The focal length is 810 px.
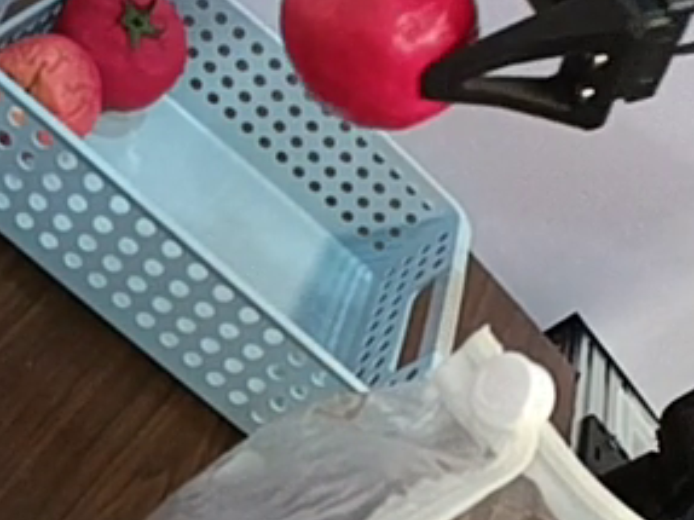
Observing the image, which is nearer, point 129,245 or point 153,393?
point 129,245

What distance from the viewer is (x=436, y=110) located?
0.998 ft

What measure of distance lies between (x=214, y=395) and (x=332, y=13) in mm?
199

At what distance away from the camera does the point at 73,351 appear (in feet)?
1.19

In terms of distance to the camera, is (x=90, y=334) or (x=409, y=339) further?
(x=409, y=339)

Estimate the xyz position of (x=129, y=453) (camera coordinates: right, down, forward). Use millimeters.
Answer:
(-99, 88, 354)

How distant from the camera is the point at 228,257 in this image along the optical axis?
47.8 centimetres

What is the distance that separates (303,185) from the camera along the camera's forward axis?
548mm

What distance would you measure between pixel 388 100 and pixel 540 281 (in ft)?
1.70

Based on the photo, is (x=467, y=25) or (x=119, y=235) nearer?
(x=467, y=25)

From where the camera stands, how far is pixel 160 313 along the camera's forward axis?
0.37 metres

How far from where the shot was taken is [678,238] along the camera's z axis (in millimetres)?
717

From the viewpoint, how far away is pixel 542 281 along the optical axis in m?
0.78

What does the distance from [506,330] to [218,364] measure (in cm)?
35.9

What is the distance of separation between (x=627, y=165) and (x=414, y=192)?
264mm

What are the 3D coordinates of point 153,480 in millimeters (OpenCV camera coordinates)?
(-88, 100, 355)

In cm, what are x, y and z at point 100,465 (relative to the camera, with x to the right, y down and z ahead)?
(-10.8, 9.0, 33.9)

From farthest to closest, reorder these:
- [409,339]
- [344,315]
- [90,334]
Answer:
[344,315], [409,339], [90,334]

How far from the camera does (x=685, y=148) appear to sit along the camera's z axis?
2.217 feet

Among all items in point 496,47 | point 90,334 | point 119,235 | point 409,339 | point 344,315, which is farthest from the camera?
point 344,315

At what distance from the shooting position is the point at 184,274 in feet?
1.15

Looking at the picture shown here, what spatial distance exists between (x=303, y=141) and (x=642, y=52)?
283mm

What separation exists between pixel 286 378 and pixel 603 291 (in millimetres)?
480
